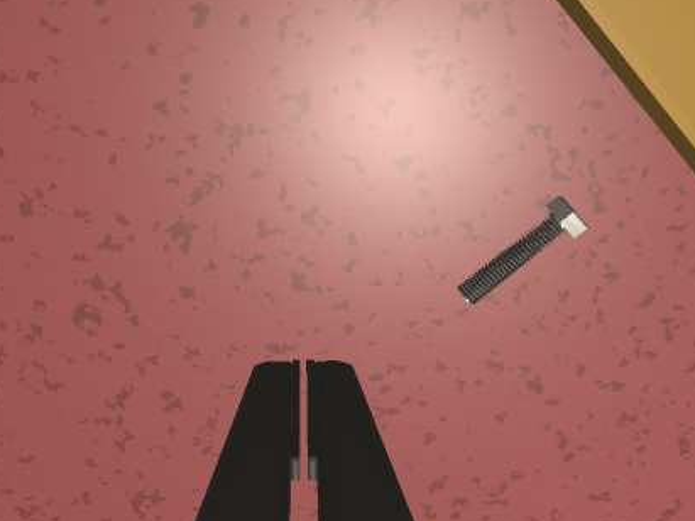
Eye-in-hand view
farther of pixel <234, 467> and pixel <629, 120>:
pixel <629, 120>
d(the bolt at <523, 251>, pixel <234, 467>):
14.6 cm
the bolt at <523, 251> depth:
22.1 cm
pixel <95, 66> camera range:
19.2 cm
